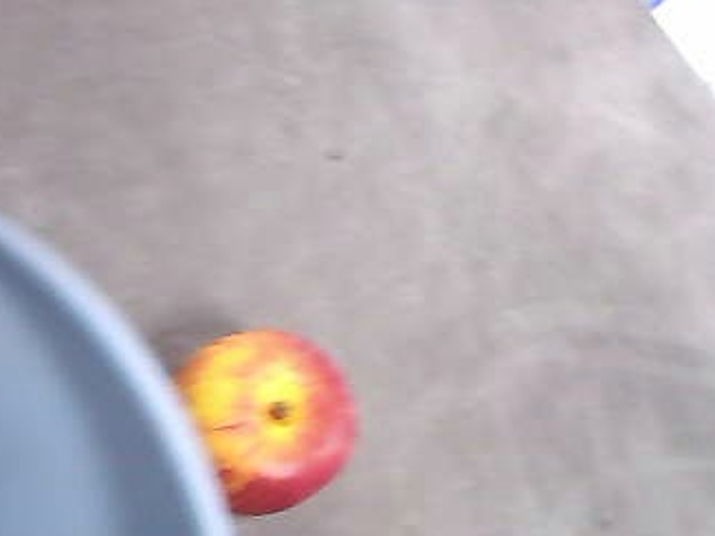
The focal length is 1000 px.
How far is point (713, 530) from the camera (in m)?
0.569
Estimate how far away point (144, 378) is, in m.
0.236
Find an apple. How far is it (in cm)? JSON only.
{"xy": [267, 396], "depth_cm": 39.0}
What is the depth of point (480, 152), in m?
0.609
